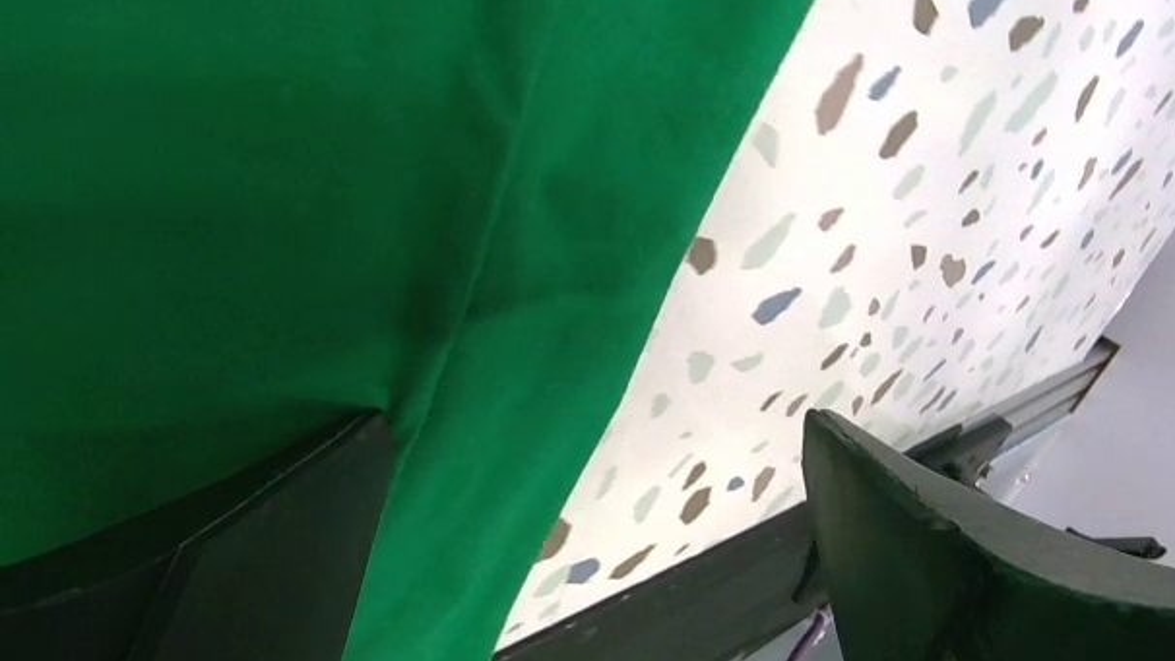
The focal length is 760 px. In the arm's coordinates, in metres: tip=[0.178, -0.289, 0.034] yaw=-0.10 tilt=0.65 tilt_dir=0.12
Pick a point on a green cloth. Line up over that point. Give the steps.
Green cloth: at (377, 109)
Going straight down, the gripper lands at: (533, 359)
Offset right in the picture ≈ -0.022 m
Offset up in the picture ≈ 0.064 m
Picture right, in the arm's axes = (cos(yaw), sin(yaw)) = (cos(-0.10), sin(-0.10)) = (0.995, -0.100)
Picture up, in the arm's axes = (-sin(yaw), cos(yaw)) = (0.100, 0.995)
Move = offset right × picture right + offset up × picture up = -0.022 × (0.995, -0.100) + 0.064 × (0.100, 0.995) = (-0.015, 0.066) m
Goal = tip + move = (0.178, -0.289) + (-0.015, 0.066) = (0.163, -0.223) m
Length of the move = √((-0.015)² + 0.066²) = 0.068 m
Already lined up (within 0.02 m)? 0.068 ≥ 0.02, so no
